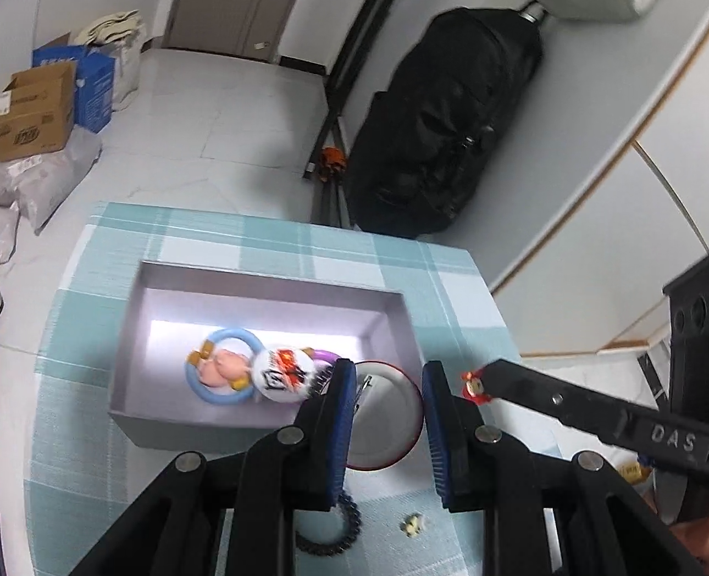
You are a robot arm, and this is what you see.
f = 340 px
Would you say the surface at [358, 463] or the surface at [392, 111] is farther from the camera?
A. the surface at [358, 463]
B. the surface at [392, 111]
B. the surface at [392, 111]

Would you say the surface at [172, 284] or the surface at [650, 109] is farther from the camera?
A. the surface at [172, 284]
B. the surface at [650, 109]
B. the surface at [650, 109]

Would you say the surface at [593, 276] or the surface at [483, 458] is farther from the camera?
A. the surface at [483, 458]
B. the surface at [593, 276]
B. the surface at [593, 276]

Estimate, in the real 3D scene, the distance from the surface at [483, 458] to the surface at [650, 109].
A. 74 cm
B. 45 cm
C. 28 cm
B. 45 cm

